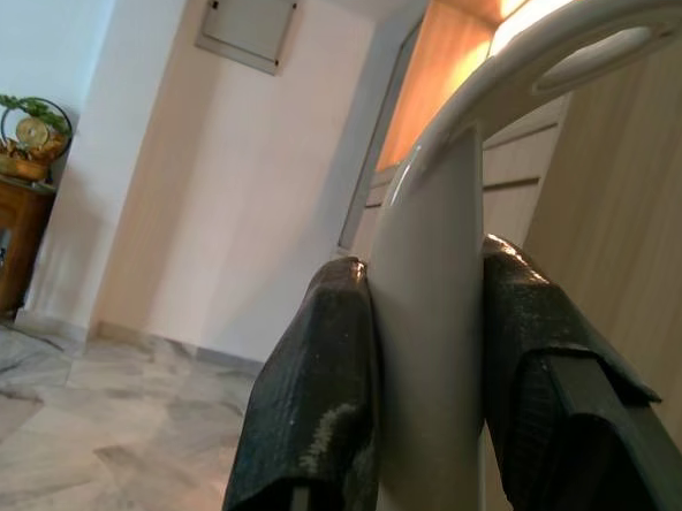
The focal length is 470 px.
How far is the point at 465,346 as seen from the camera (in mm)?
75

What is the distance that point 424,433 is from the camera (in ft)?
0.25

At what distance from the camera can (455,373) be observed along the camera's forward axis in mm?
75

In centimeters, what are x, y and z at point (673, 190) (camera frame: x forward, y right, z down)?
(69.6, 50.2, -9.8)

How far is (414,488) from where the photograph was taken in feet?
0.24

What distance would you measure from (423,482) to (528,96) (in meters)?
0.06

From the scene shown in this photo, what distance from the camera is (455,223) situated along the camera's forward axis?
0.249ft

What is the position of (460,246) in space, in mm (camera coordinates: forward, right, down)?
(76, 19, -1)

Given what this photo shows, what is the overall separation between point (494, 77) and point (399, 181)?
2.2cm

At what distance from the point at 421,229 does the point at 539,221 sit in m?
0.63

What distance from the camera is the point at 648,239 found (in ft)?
2.26

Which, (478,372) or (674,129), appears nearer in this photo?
(478,372)

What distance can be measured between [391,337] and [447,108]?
0.124ft

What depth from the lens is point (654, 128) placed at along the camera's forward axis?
2.253 feet

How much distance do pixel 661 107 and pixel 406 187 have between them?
0.80 meters

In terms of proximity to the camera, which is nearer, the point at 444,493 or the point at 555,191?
the point at 444,493

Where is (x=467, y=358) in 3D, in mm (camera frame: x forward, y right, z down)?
(75, 20, 17)

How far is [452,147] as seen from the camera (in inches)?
2.93

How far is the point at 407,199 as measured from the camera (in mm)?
76

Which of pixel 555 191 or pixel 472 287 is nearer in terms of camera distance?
pixel 472 287
